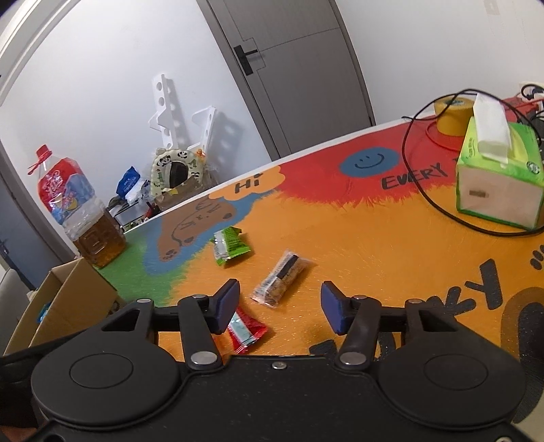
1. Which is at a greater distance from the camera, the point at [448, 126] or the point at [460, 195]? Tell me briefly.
The point at [448, 126], by depth.
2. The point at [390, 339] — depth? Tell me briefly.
Roughly 160 mm.
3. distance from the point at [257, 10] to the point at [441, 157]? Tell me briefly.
1705 mm
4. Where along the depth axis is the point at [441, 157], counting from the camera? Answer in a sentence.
Its depth is about 301 mm.
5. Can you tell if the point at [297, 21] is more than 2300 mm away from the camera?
no
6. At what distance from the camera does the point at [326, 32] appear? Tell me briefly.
Roughly 1381 mm from the viewpoint.
